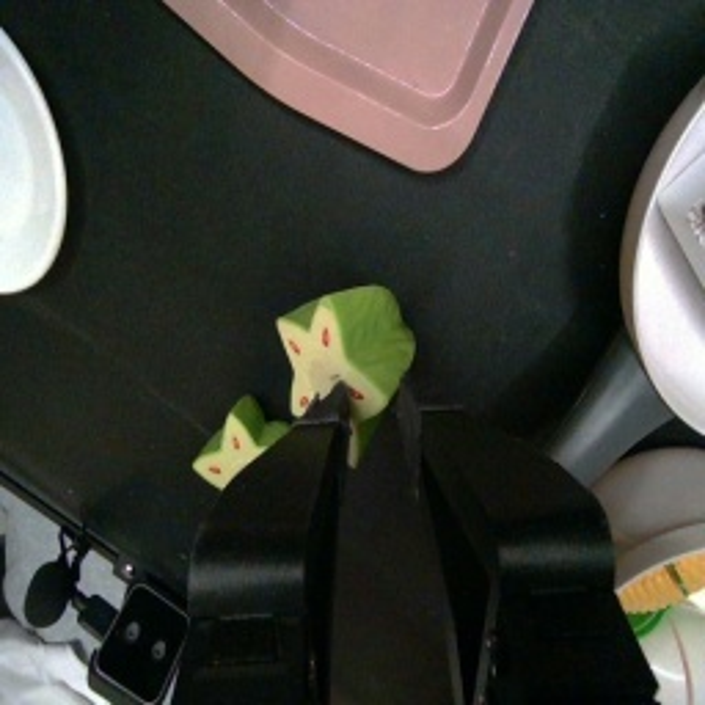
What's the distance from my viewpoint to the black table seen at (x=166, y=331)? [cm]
Maybe 21.2 cm.
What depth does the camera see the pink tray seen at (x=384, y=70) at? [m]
0.156 m or so.
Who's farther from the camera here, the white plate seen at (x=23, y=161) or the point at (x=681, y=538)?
Farther: the white plate seen at (x=23, y=161)
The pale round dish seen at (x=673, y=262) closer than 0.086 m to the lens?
no
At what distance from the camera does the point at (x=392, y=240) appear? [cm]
Somewhere near 17.9 cm.
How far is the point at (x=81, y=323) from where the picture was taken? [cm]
Maybe 21.9 cm.
